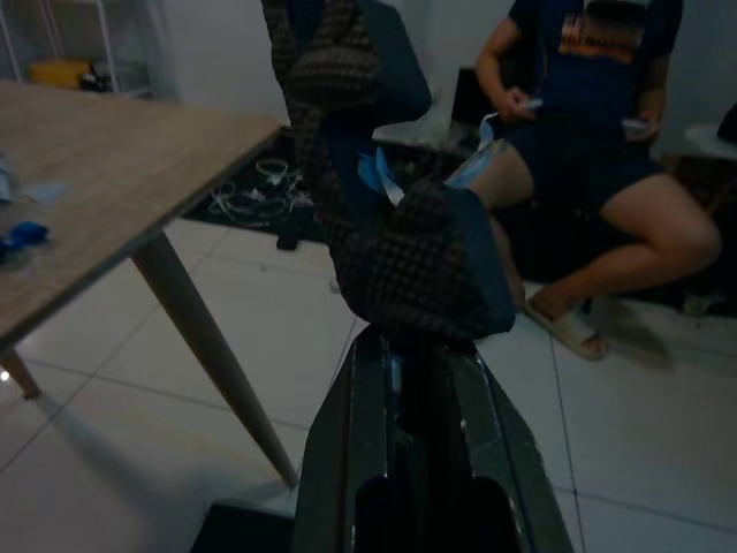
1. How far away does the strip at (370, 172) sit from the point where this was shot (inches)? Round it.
4 in
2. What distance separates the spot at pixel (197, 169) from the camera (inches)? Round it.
17 in
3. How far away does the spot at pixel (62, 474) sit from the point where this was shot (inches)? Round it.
35 in
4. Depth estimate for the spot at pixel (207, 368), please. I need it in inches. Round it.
25 in
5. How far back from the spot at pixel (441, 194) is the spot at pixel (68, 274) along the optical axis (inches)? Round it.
9 in
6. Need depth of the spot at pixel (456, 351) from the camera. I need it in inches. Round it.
3 in
